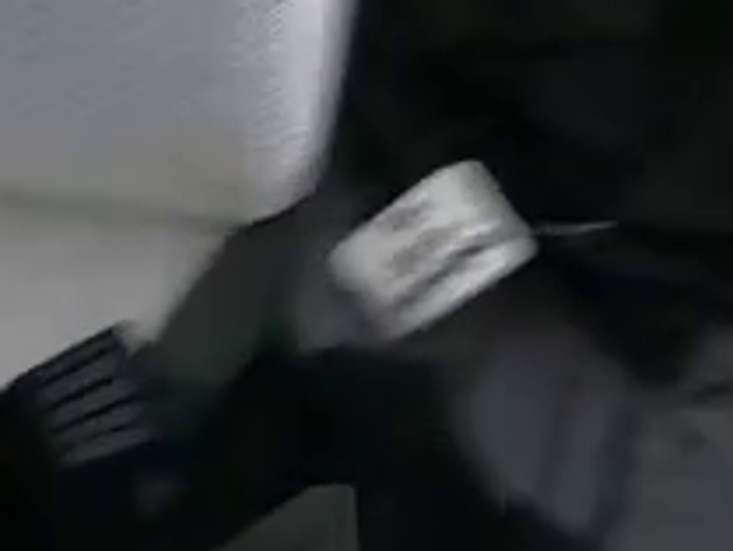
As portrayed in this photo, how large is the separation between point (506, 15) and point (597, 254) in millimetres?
96

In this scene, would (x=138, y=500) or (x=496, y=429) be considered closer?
(x=138, y=500)

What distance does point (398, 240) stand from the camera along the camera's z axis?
362 mm

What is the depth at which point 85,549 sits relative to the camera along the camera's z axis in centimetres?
27.8

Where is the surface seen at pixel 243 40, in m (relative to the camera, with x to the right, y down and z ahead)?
(-0.029, -0.057, 0.289)

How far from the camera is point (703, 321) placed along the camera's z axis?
346mm

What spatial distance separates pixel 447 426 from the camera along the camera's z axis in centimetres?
32.2

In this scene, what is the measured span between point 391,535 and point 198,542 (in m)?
0.048

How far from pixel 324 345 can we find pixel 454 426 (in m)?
0.056

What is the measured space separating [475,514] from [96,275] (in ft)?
0.496

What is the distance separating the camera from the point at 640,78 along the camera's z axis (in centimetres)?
37.8

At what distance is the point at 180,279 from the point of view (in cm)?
37.7

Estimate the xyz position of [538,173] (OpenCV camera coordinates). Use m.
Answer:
(0.056, -0.032, 0.363)

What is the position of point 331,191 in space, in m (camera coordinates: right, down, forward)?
(-0.010, -0.027, 0.387)

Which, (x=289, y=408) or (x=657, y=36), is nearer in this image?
(x=289, y=408)

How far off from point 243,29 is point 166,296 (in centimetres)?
11.6

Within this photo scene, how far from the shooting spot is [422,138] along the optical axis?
14.96 inches

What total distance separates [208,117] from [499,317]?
0.112 metres

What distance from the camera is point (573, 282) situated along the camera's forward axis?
35.9 centimetres

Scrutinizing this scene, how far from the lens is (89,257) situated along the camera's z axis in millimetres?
379
